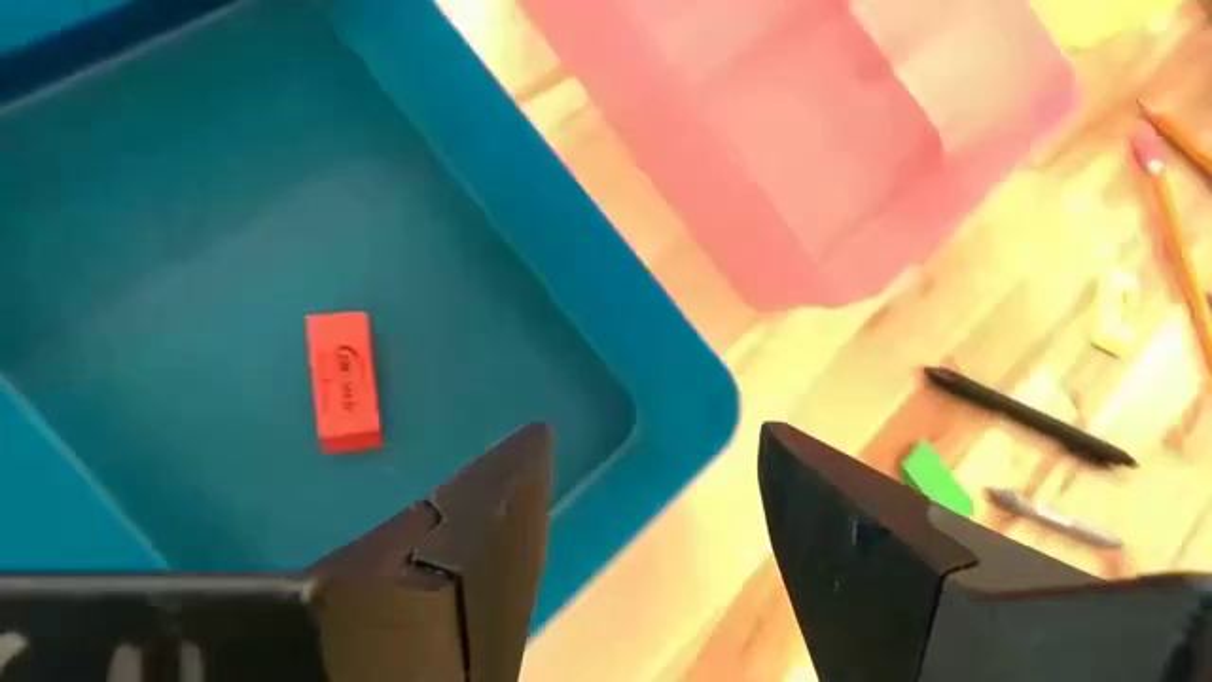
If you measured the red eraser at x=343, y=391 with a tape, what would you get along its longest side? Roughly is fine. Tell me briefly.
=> Around 2 inches long.
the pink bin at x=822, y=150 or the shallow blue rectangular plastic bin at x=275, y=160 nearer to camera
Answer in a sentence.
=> The nearer one is the shallow blue rectangular plastic bin.
